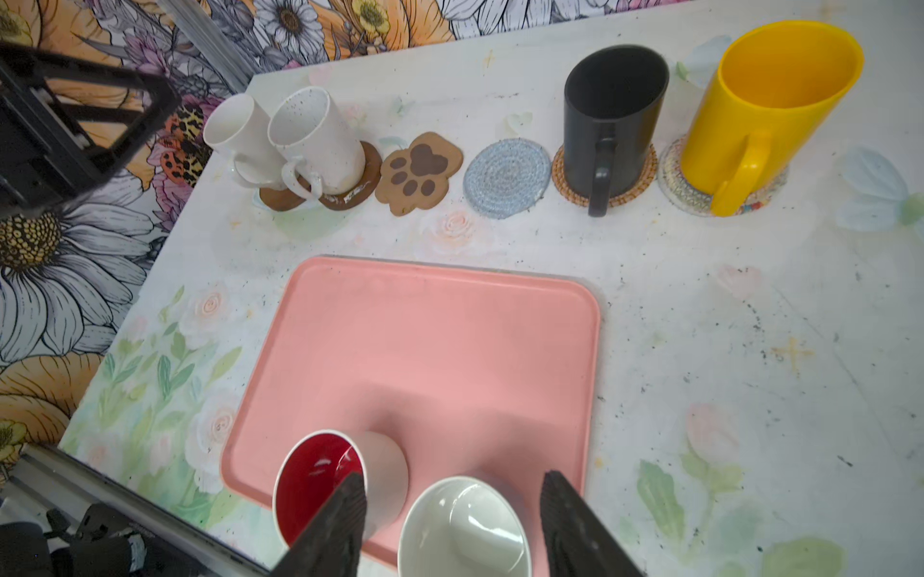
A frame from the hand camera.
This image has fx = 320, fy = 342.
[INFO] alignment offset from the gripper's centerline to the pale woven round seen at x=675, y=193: 22.7 centimetres right, 3.6 centimetres up
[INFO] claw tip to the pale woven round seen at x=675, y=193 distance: 35.7 centimetres
